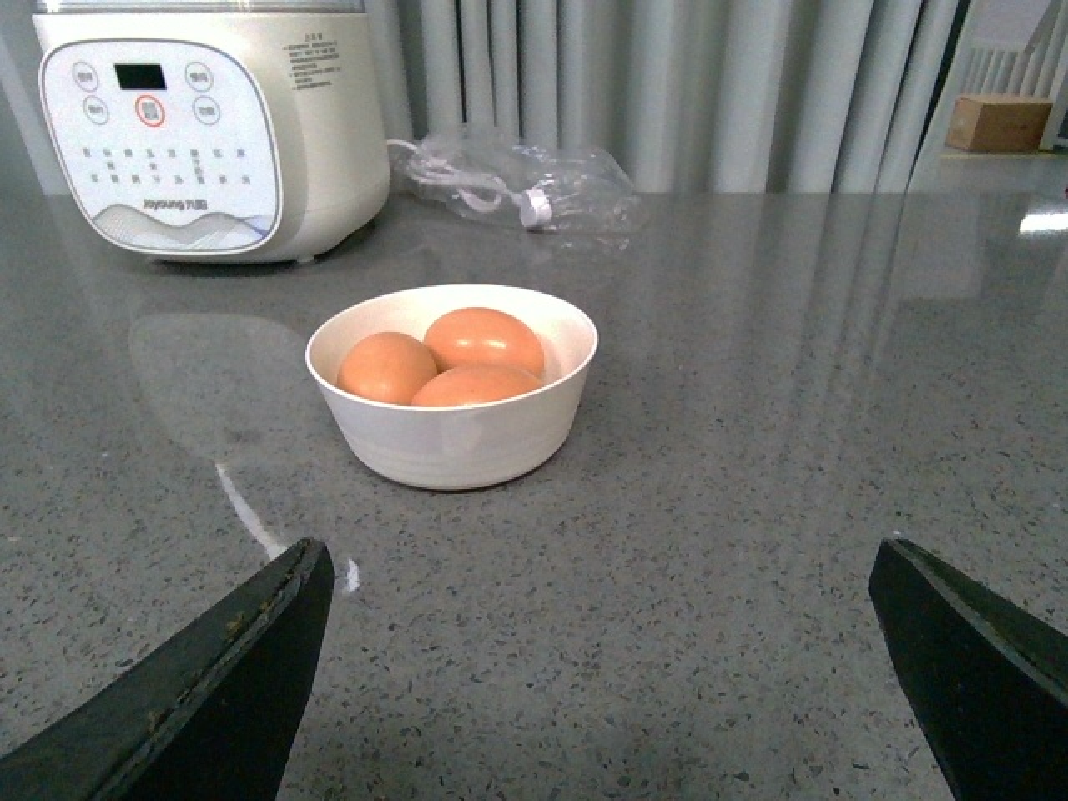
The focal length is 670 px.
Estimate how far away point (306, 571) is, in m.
0.09
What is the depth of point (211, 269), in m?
0.49
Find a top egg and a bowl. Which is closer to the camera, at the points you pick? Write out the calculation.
Top egg: at (473, 334), depth ~ 29.3 cm
Bowl: at (488, 443), depth ~ 23.7 cm
Compare the depths: 23.7 < 29.3
Answer: bowl
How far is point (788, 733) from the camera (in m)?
0.17
